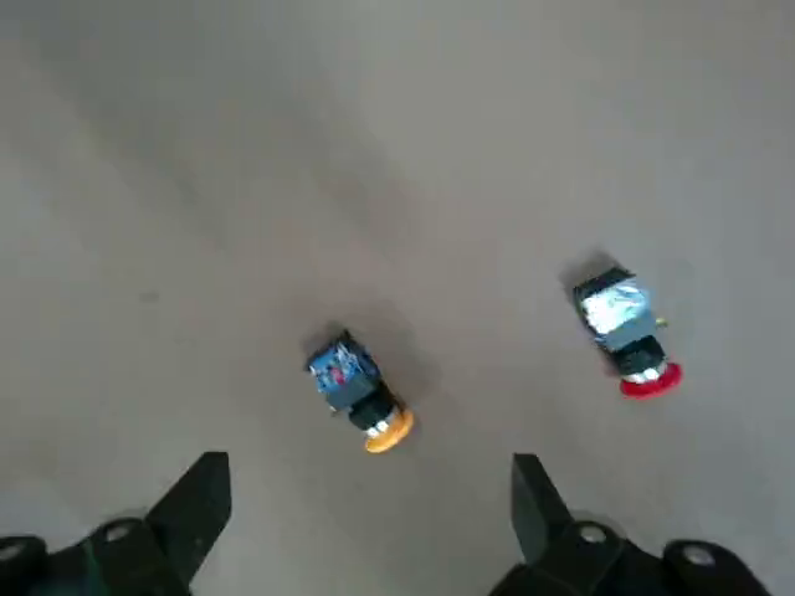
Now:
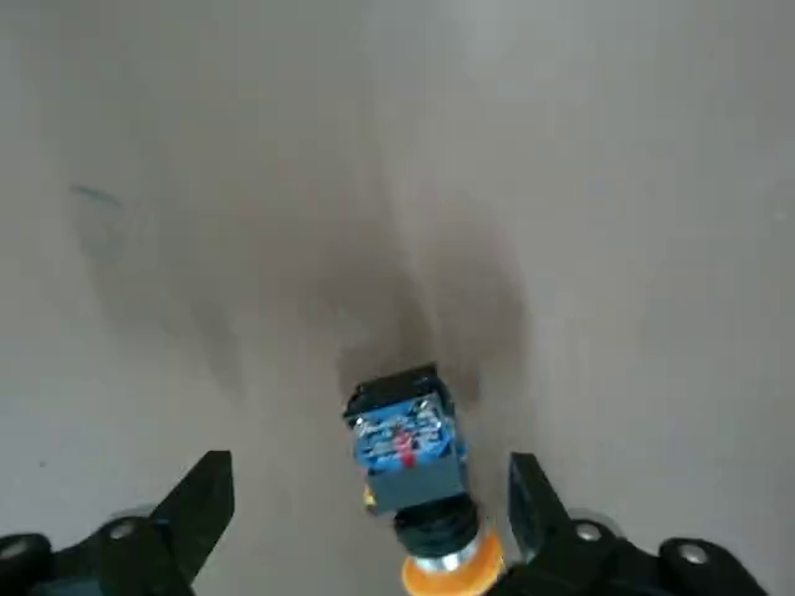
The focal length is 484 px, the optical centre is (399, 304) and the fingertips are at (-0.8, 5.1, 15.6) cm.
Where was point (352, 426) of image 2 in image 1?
[309, 371]
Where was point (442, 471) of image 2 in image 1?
[359, 381]
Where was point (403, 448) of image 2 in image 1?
[336, 376]
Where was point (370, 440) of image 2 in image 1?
[320, 377]
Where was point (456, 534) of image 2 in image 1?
[380, 411]
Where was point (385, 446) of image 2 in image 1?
[328, 377]
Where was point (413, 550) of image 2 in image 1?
[362, 427]
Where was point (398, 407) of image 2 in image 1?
[327, 357]
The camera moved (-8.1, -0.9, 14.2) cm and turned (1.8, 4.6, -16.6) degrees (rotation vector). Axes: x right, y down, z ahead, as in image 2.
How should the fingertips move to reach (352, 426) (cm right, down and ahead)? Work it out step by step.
Match in image 1: (309, 371)
Lens distortion: small
Corrected for the turn = (309, 371) rotated by (-1.8, -4.6, 16.6) degrees = (250, 353)
Shift in x = 250 - 352 = -102 px
Pixels from centre = 250 - 399 = -149 px
Depth = (focal length * move right - pixels from centre * move ahead) / shift = (484 * (-8.1) - (-149) * 14.2) / (-102) = (-3920.4 - (-2115.8)) / (-102) = -1804.6 / (-102) = 17.7 cm
Right of the camera = (x - centre x) * depth / focal length = (352 - 399) * 17.7 / 484 = -1.7 cm
Down from the camera = (y - centre y) * depth / focal length = (426 - 304) * 17.7 / 484 = 4.5 cm
Offset = (right, down, depth) - fingertips = (-1.7, 4.5, 17.7) - (-0.8, 5.1, 15.6) = (-0.9, -0.6, 2.1) cm
Between the fingers? no
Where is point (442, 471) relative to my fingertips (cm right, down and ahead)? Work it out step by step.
Match in image 1: (359, 381)
Lens distortion: small
Corrected for the turn = (359, 381) rotated by (-1.8, -4.6, 16.6) degrees = (297, 377)
Shift in x = 297 - 442 = -145 px
Pixels from centre = 297 - 399 = -102 px
Depth = (focal length * move right - pixels from centre * move ahead) / shift = (484 * (-8.1) - (-102) * 14.2) / (-145) = (-3920.4 - (-1448.4)) / (-145) = -2472 / (-145) = 17.0 cm
Right of the camera = (x - centre x) * depth / focal length = (442 - 399) * 17.0 / 484 = 1.5 cm
Down from the camera = (y - centre y) * depth / focal length = (471 - 304) * 17.0 / 484 = 5.9 cm
Offset = (right, down, depth) - fingertips = (1.5, 5.9, 17.0) - (-0.8, 5.1, 15.6) = (2.3, 0.8, 1.4) cm
Between the fingers? maybe
